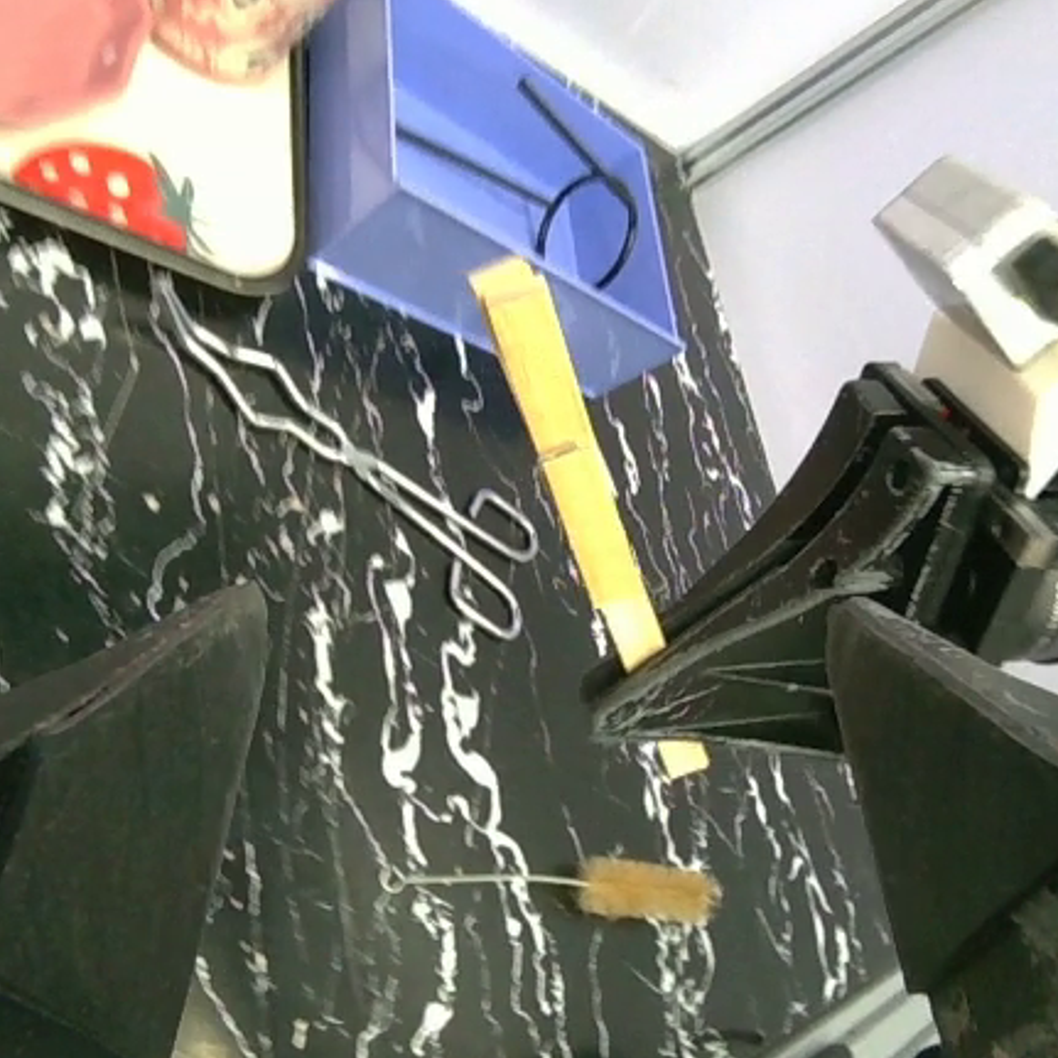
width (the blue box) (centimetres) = 26
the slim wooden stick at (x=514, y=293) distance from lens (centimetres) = 20
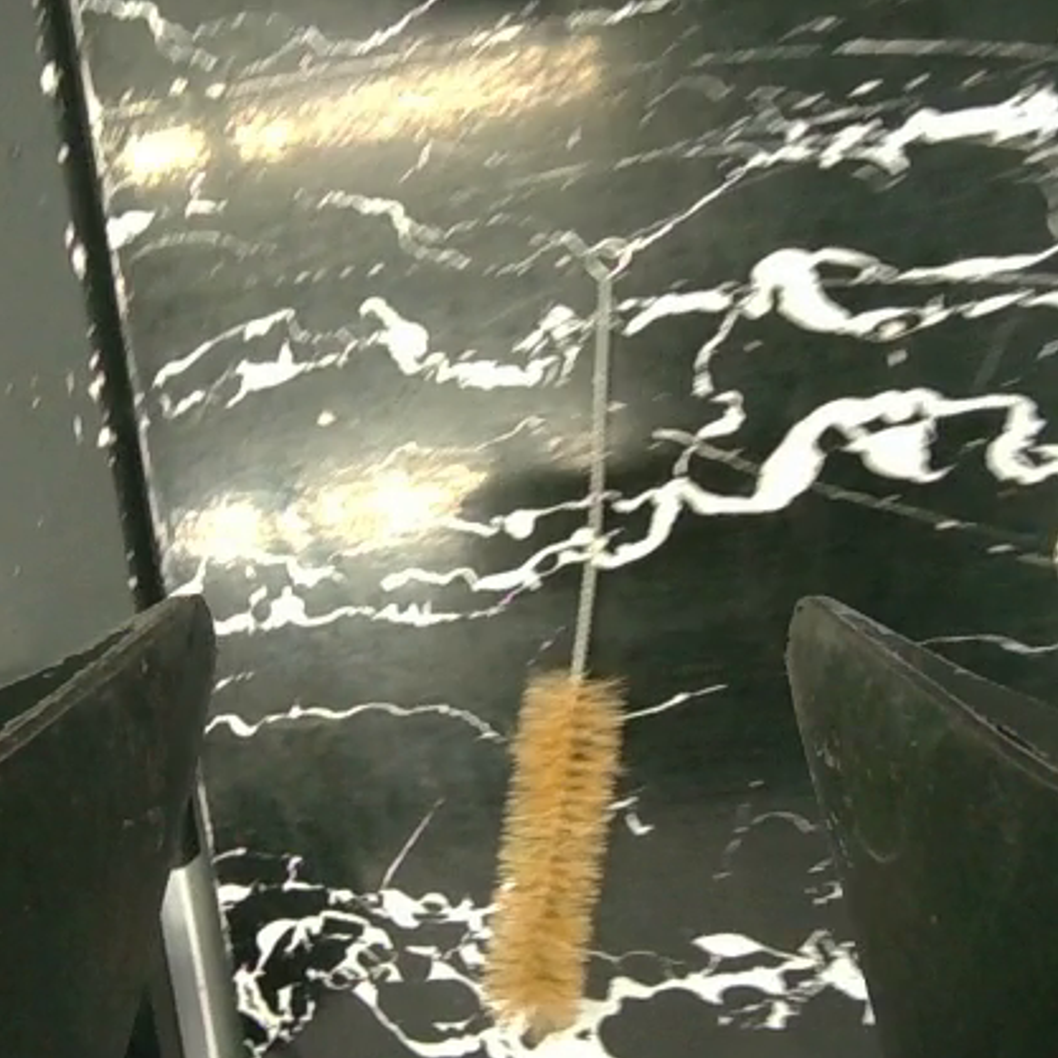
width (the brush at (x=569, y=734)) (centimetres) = 3
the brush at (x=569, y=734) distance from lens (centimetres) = 26
